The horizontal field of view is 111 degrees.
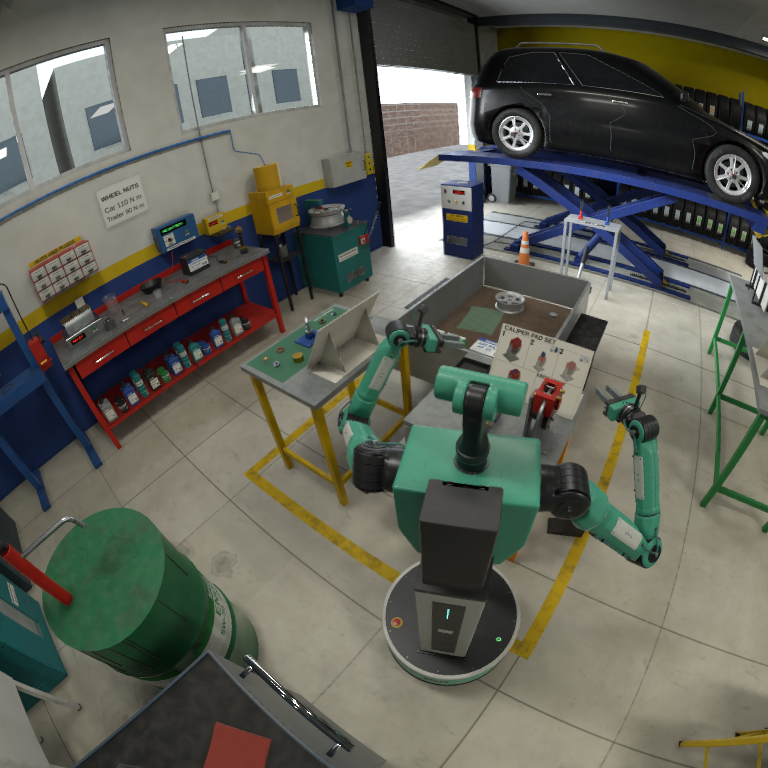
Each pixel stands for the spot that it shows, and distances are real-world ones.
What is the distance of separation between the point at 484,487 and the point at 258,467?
207.1 cm

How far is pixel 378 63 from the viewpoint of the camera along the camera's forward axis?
3.900 meters

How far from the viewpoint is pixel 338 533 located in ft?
6.779

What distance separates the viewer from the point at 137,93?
7.305 feet

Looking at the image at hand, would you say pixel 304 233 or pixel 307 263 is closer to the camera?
pixel 304 233

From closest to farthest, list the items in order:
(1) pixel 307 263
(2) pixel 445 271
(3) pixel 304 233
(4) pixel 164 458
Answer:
(4) pixel 164 458 < (3) pixel 304 233 < (1) pixel 307 263 < (2) pixel 445 271

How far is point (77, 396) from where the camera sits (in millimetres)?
2794

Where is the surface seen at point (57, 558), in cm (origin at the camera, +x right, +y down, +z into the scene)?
(-121.7, 65.0, 102.2)

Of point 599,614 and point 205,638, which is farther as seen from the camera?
point 599,614

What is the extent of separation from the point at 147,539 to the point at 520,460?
1195mm

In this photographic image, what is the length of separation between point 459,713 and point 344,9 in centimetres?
621.5

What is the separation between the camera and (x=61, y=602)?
2.830 feet

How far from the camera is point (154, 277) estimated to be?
3085 mm

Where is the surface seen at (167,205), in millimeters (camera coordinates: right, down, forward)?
(-1933, -1594, 2930)

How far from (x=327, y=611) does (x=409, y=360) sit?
1.498 meters

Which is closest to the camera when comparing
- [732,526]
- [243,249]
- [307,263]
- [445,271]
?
[732,526]

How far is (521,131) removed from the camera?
3.966m

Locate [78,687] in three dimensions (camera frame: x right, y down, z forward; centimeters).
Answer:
(-167.5, 166.4, 124.4)

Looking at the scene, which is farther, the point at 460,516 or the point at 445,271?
the point at 445,271

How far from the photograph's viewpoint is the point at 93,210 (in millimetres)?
2402

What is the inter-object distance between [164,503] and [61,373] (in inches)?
63.23

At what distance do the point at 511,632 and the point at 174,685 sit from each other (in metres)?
1.225

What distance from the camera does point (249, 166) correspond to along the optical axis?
342.6cm
